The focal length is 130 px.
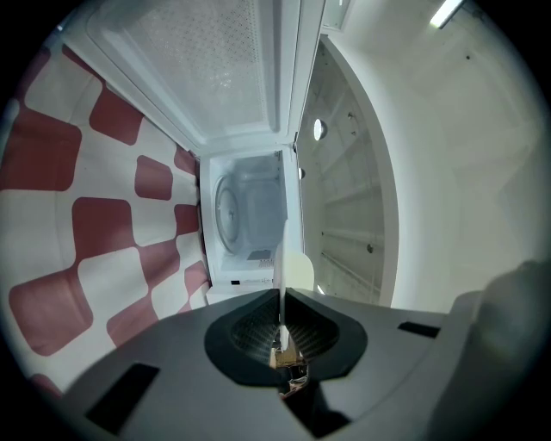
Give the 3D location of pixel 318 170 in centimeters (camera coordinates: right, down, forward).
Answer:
(178.9, -230.9, 530.1)

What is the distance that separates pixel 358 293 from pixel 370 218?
90.70 inches

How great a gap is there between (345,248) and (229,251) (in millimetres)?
4549

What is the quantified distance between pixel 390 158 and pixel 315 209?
462.9cm

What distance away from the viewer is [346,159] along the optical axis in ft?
11.555

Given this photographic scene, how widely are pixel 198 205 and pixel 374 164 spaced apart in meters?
3.496

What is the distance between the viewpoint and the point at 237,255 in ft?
1.301

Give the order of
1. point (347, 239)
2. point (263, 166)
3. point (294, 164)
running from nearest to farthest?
point (294, 164)
point (263, 166)
point (347, 239)

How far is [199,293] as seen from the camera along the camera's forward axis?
261 mm

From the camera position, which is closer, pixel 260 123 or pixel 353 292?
pixel 260 123

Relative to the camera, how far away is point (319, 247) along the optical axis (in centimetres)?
574.9

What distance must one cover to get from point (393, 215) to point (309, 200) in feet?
14.792

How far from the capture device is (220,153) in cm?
27.2

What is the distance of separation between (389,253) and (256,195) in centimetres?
147.8

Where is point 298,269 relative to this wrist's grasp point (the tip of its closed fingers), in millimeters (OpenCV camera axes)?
(15, -3, 26)

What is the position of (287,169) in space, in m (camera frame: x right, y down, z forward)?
(0.025, -0.122, 0.282)

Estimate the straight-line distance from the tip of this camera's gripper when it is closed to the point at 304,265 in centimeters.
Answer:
3.9

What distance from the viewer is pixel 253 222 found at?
21.42 inches

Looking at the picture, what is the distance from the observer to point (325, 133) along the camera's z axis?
265.2 cm

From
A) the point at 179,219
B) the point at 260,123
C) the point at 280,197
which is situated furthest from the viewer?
the point at 280,197

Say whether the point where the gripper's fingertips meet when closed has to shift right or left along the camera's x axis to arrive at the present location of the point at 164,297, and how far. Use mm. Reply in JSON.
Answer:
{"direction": "left", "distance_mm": 194}

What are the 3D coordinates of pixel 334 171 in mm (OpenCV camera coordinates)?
(2093, -1870, 4343)

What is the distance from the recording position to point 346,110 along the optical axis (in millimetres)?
2720

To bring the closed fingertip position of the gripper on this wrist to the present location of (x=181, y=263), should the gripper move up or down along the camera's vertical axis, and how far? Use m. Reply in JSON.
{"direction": "down", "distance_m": 0.029}

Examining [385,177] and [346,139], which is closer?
[385,177]

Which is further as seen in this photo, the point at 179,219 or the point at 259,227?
the point at 259,227

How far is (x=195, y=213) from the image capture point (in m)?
0.290
